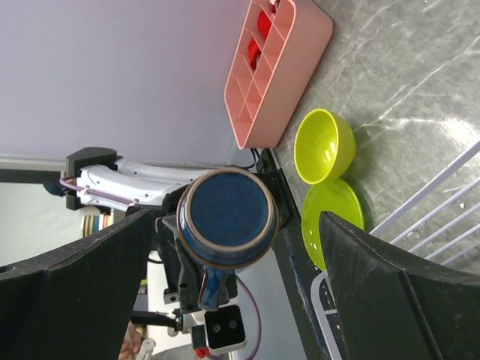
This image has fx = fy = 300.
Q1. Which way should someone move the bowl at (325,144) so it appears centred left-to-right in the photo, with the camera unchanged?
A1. left

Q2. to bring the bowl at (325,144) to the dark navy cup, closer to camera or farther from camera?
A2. closer

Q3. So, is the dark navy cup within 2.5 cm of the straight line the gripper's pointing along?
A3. yes

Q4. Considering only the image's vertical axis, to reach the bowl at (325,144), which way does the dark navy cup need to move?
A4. up

